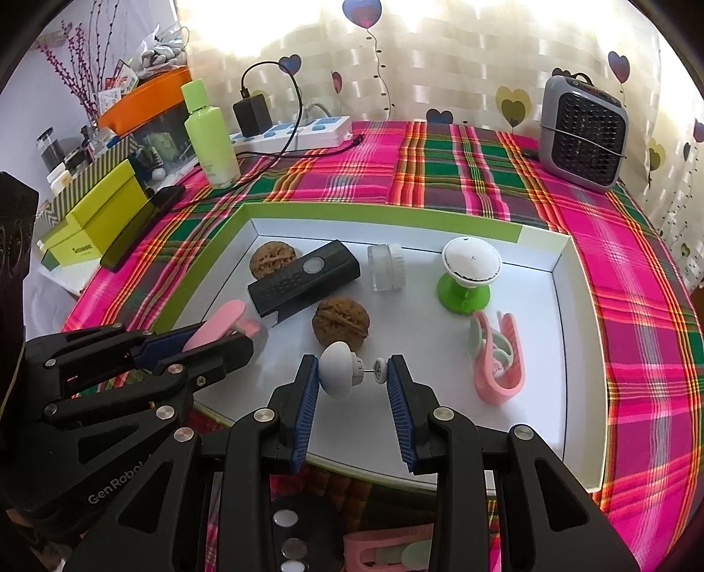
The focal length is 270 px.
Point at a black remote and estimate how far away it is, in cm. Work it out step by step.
Position in the image: (299, 284)
Edges: (255, 308), (353, 255)
Size in pixels = √((353 - 255)² + (308 - 255)²) = 111 px
Actual size ≈ 6.4 cm
Distance from the camera = focal length · actual size / size in pixels = 270 · 6.4 / 111 = 15.6 cm
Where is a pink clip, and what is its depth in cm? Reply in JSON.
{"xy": [495, 390], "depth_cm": 10.2}
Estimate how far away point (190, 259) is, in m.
0.219
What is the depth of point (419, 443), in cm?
6.9
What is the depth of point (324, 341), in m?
0.138
